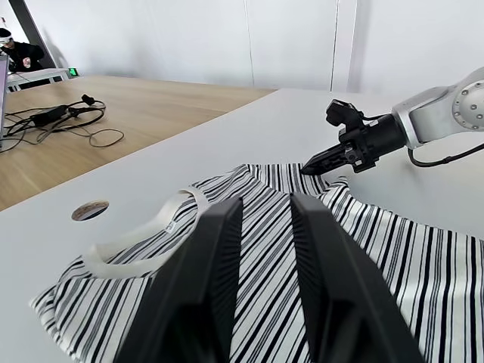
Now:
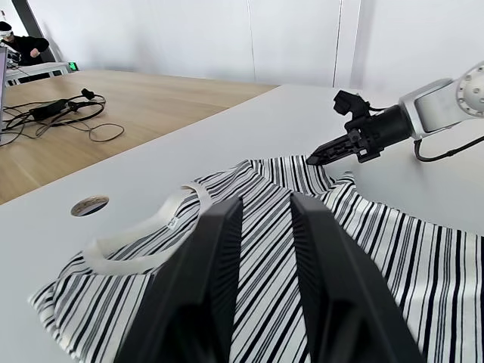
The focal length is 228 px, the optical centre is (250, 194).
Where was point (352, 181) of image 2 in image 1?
[345, 184]
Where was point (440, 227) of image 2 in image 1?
[431, 228]
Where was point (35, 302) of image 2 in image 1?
[36, 306]
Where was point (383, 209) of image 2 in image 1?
[376, 211]
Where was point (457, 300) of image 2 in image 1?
[448, 299]
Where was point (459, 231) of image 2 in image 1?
[450, 231]
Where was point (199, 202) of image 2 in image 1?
[196, 206]
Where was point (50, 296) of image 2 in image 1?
[50, 299]
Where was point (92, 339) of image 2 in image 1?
[92, 341]
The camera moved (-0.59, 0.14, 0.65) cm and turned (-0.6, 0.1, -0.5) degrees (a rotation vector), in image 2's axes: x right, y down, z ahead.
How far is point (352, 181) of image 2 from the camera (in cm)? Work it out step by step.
In image 1: (345, 184)
Lens distortion: small
Corrected for the turn = (345, 184) rotated by (0.6, -0.1, 0.5) degrees = (345, 182)
Disparity in x = 345 − 352 = -7 px, too small to triangulate
Depth by eye ≈ 32.3 cm
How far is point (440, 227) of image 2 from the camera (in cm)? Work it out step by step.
In image 1: (431, 228)
Lens distortion: small
Corrected for the turn = (431, 228) rotated by (0.6, -0.1, 0.5) degrees = (430, 227)
Disparity in x = 430 − 440 = -10 px
Pixels from centre = 430 − 250 = 180 px
Depth = (focal length × move right − pixels from centre × move ahead) / disparity = (228 × (-0.59) − 180 × 0.65) / (-10) = (-134.52 − 117) / (-10) = -251.52 / (-10) = 25.2 cm
